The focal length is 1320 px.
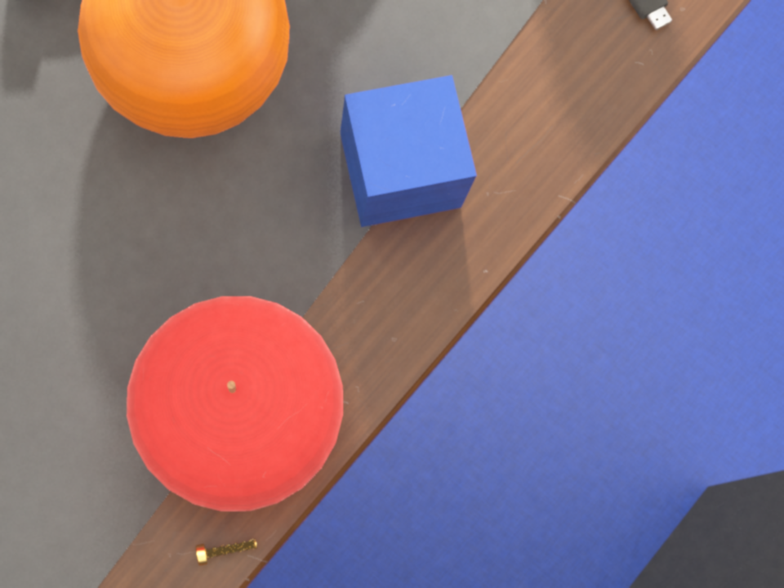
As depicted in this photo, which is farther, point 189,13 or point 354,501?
point 354,501

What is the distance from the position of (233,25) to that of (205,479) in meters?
0.16

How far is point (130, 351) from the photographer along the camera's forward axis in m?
0.50

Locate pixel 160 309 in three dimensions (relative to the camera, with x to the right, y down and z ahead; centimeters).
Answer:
(-8.8, 0.6, 50.2)

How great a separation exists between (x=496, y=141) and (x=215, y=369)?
0.536 feet

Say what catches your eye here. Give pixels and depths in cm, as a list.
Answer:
- bolt (221, 550): 48.1 cm

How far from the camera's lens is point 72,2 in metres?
0.53

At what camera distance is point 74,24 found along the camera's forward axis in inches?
20.60

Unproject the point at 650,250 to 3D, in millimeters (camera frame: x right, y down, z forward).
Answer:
(283, -48, 1447)

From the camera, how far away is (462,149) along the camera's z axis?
48.1 centimetres

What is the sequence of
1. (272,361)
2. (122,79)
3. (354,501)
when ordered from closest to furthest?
(272,361)
(122,79)
(354,501)

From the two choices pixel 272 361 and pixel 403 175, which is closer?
pixel 272 361

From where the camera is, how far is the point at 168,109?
467 millimetres

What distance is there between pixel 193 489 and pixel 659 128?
112.9cm

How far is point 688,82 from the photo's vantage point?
1492 millimetres

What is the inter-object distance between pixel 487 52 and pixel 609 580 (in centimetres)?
94.0

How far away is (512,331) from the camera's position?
1415 millimetres

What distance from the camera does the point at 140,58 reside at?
456mm
